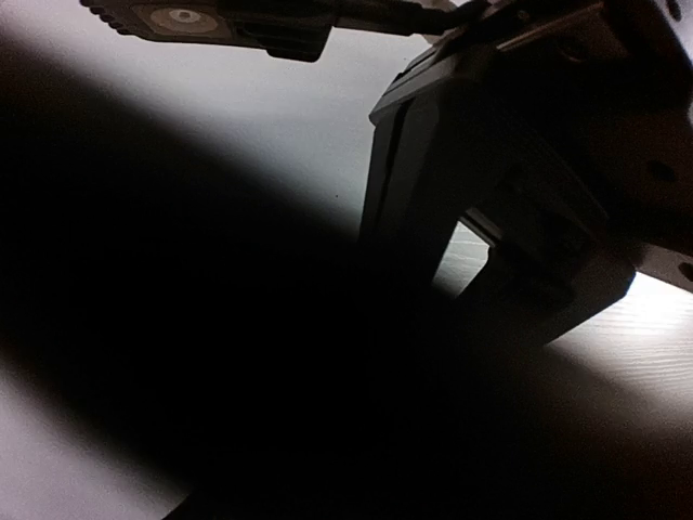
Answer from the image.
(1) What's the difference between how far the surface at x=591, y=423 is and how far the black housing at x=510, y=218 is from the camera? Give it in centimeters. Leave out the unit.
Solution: 10.4
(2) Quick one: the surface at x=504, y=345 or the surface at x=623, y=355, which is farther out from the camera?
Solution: surface at x=623, y=355
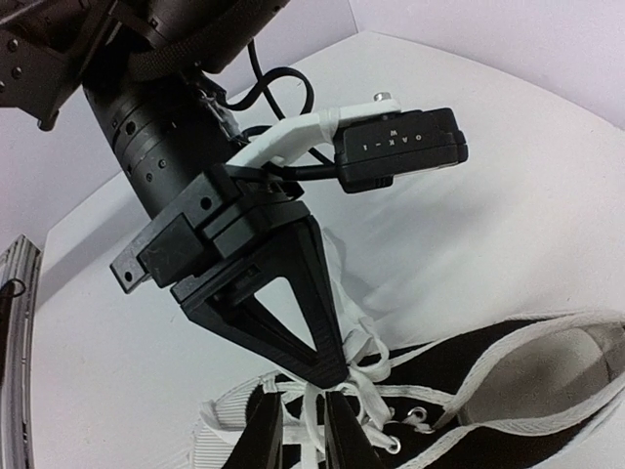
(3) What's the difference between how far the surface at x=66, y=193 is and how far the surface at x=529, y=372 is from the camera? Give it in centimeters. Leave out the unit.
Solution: 32.8
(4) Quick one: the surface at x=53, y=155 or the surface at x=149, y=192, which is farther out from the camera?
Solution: surface at x=53, y=155
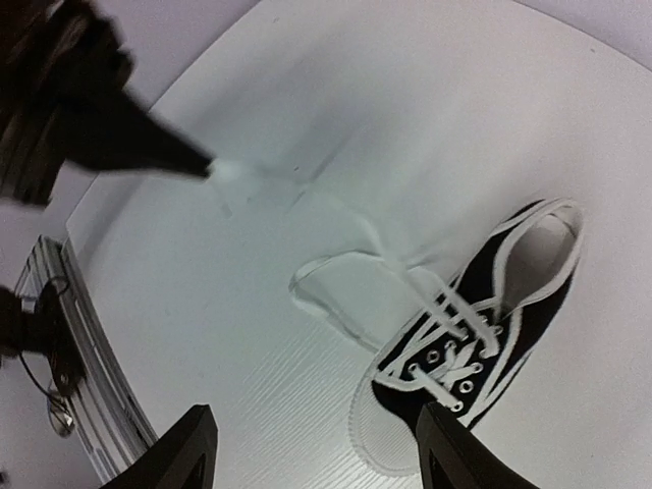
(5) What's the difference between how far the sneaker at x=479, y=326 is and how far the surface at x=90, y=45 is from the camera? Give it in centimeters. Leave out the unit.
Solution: 5.4
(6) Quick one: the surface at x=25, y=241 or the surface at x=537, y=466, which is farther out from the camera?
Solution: surface at x=25, y=241
